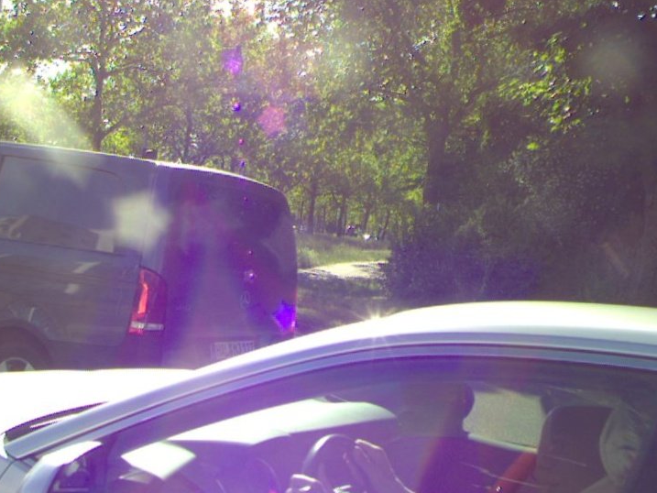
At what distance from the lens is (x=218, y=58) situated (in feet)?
108

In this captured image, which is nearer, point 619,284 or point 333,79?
point 619,284

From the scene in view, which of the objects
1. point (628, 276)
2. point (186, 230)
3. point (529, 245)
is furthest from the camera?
point (529, 245)

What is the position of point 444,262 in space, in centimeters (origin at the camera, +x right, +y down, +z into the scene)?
(217, 29, 1746)

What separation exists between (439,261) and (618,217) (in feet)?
11.1

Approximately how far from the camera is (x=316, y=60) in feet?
96.2

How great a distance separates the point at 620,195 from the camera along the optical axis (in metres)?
16.6

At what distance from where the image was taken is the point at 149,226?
5119 millimetres

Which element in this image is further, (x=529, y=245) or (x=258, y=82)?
(x=258, y=82)

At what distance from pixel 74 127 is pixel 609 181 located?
78.1 ft

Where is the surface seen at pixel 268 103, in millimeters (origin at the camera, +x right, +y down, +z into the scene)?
(-2362, -5310, 34606)

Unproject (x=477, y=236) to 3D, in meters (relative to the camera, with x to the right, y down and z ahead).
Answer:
(2.71, -0.18, 17.02)

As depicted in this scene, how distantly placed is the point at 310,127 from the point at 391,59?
3.51 metres

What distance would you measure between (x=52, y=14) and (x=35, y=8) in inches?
44.9

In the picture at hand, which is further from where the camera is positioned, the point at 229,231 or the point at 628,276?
the point at 628,276

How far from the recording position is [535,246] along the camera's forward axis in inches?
632

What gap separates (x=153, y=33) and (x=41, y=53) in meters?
4.35

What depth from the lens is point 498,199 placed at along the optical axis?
797 inches

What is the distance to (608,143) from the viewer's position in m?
13.4

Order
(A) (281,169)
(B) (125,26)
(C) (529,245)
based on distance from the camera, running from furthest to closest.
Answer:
(B) (125,26) → (A) (281,169) → (C) (529,245)

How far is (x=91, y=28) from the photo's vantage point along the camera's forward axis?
109ft

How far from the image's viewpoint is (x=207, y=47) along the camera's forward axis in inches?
1298

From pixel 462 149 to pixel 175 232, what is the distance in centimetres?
3121
